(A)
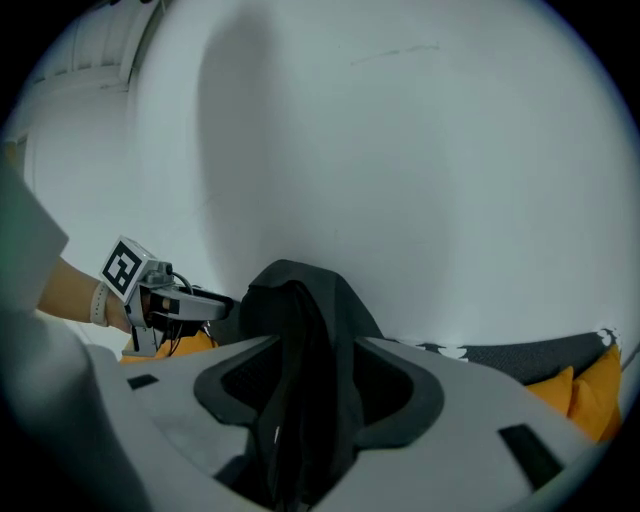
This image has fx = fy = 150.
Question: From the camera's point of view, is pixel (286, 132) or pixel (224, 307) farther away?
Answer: pixel (224, 307)

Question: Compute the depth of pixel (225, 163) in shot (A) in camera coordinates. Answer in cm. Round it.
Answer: 22

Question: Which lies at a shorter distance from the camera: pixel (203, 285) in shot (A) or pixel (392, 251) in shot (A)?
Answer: pixel (392, 251) in shot (A)

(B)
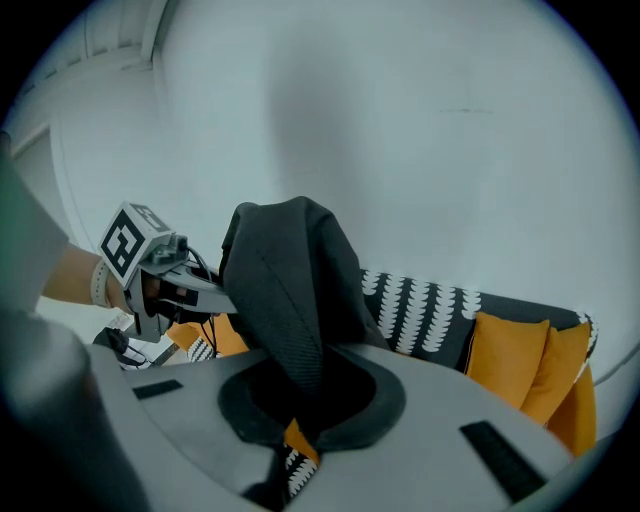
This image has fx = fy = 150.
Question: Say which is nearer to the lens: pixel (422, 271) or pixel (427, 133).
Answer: pixel (427, 133)

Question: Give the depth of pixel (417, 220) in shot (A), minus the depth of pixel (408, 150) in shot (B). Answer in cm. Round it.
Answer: -8

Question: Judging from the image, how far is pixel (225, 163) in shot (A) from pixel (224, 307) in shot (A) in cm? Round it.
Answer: 24

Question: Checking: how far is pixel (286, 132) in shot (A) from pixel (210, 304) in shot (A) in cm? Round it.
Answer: 25

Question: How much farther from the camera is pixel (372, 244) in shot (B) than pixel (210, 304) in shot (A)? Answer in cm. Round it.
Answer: 20

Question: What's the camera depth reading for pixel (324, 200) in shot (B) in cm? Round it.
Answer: 39

